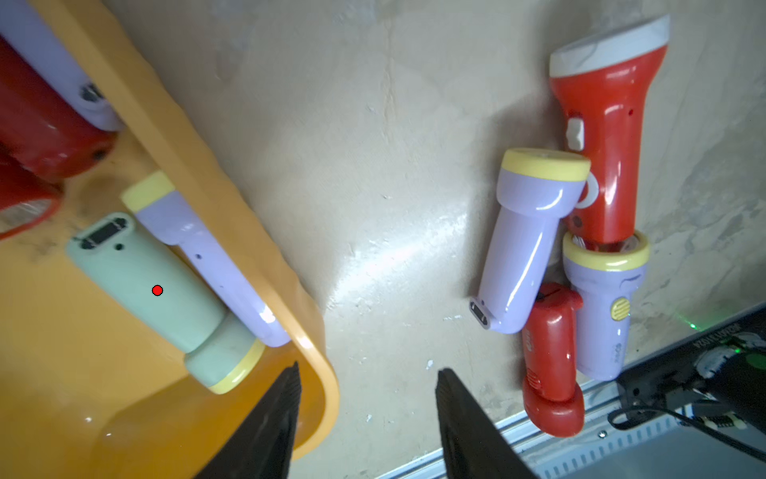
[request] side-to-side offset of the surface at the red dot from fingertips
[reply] left 11.8 centimeters
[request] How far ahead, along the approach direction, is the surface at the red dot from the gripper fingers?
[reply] 5.6 centimeters
